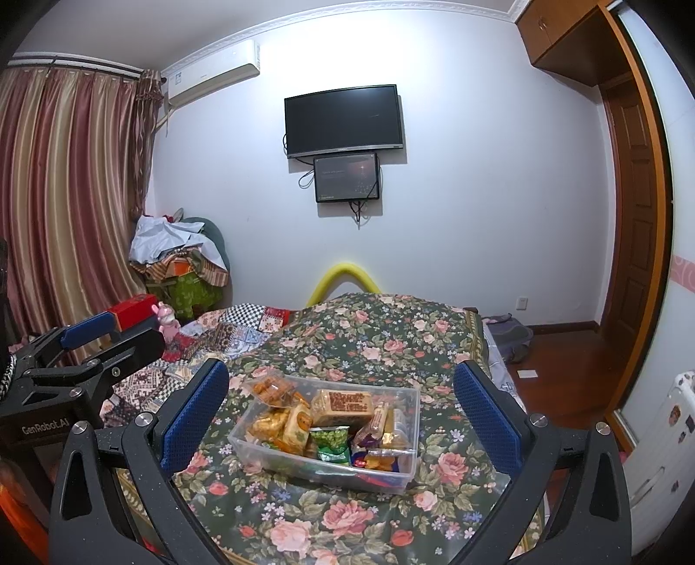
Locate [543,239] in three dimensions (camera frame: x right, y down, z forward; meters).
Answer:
(1.406, -0.336, 1.439)

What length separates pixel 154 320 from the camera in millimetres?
1094

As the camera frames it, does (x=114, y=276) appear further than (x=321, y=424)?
Yes

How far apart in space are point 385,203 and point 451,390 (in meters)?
1.297

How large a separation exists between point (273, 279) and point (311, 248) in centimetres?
37.0

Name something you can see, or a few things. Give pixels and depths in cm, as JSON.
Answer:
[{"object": "brown wafer pack", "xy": [348, 402], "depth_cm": 33.5}, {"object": "green packet", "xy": [332, 441], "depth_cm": 30.8}]

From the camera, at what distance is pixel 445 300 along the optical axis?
67.98 inches

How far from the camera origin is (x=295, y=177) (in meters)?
1.651

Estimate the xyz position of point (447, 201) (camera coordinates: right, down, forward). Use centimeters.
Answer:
(67.0, -54.2, 151.3)

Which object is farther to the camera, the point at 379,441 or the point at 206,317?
the point at 206,317

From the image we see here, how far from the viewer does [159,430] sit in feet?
0.215

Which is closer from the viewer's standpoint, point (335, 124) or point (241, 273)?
point (335, 124)

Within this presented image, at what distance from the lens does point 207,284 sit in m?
1.726

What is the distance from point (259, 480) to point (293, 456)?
0.309ft

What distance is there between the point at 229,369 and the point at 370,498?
18.44 inches

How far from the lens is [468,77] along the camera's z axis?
119.2cm

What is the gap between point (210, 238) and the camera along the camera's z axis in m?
1.774

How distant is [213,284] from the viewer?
68.09 inches
